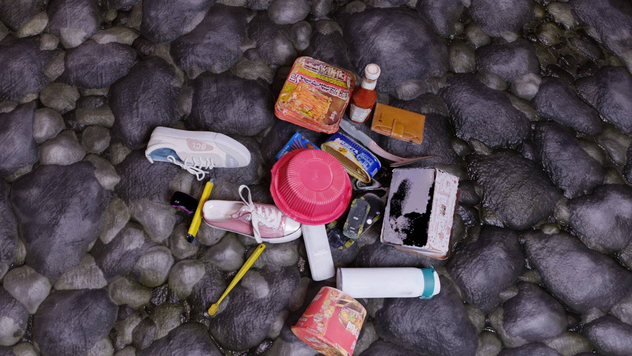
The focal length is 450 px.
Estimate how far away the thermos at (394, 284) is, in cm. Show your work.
Edges: (336, 285), (440, 283)
True size across the line of sight ≈ 22.9 cm
Size in the image = sqrt((440 - 336)^2 + (285 - 283)^2) = 104 px
Depth = focal length * true size / size in the image = 450 * 22.9 / 104 = 99.1 cm
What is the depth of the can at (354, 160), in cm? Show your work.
Edges: (327, 138), (375, 174)
True size across the line of sight ≈ 14.4 cm
Size in the image = sqrt((375 - 327)^2 + (174 - 138)^2) = 60 px
Depth = focal length * true size / size in the image = 450 * 14.4 / 60 = 108.0 cm
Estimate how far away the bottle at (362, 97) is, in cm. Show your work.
Edges: (378, 66), (353, 121)
True size across the line of sight ≈ 14.4 cm
Size in the image = sqrt((378 - 353)^2 + (121 - 66)^2) = 60 px
Depth = focal length * true size / size in the image = 450 * 14.4 / 60 = 108.0 cm
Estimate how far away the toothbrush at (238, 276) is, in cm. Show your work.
Edges: (264, 243), (209, 314)
True size across the line of sight ≈ 19.9 cm
Size in the image = sqrt((264 - 209)^2 + (314 - 243)^2) = 90 px
Depth = focal length * true size / size in the image = 450 * 19.9 / 90 = 99.5 cm
